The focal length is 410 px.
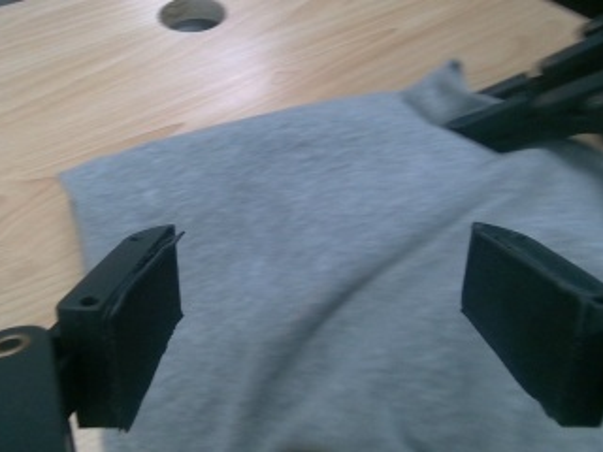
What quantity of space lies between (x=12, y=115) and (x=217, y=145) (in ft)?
0.439

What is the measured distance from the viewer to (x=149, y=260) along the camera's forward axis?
8.2 centimetres

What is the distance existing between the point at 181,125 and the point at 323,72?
3.91 inches

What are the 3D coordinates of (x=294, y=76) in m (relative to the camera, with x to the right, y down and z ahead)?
(-0.005, -0.096, 0.262)

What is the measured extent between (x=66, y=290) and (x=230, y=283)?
0.074 meters

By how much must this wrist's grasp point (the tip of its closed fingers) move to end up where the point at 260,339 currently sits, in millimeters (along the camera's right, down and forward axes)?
(-18, 32, 27)

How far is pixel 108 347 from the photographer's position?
6.5cm

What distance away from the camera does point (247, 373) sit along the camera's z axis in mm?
136

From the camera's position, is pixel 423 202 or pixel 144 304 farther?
pixel 423 202

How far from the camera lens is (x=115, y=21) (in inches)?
11.24

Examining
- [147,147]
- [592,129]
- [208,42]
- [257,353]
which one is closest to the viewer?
[257,353]

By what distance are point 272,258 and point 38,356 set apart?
10.7 centimetres

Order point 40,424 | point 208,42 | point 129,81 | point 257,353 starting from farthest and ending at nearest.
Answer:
1. point 208,42
2. point 129,81
3. point 257,353
4. point 40,424

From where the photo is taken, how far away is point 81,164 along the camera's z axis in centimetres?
19.4

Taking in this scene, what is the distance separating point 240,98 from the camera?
0.246 m

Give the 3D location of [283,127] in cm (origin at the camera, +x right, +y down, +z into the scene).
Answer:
(-0.9, -4.7, 19.6)

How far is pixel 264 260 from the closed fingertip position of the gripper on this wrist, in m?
0.052

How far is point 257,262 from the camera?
16.2cm

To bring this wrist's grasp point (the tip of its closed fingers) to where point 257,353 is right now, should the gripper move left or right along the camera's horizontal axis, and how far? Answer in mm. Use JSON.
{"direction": "left", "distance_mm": 19}

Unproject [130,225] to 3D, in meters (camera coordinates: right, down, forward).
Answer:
(-0.073, 0.000, 0.171)

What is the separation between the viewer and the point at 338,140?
0.195 meters

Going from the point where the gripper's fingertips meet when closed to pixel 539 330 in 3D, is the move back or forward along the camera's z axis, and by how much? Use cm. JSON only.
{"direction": "back", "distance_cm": 3.9}

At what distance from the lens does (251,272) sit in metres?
0.159

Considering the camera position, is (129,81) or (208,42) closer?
(129,81)

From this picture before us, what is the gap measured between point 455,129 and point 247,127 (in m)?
0.101

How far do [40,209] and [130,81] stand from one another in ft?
0.336

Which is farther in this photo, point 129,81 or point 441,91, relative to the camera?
point 129,81
